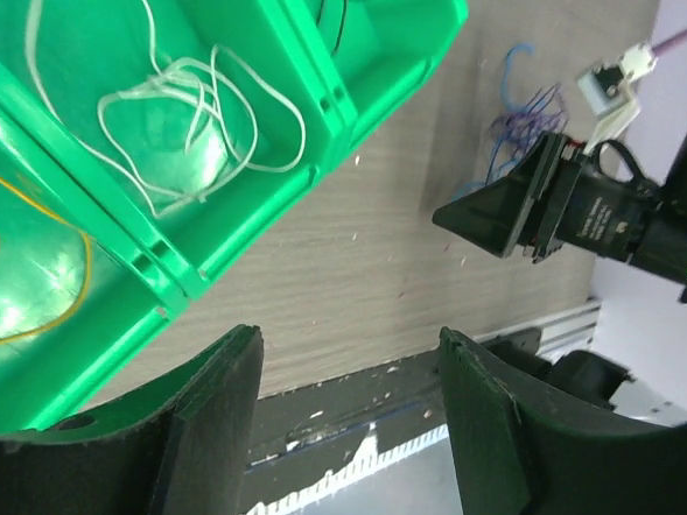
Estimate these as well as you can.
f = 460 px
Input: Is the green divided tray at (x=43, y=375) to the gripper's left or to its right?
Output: left
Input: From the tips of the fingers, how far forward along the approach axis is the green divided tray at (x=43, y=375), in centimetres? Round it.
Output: 3 centimeters
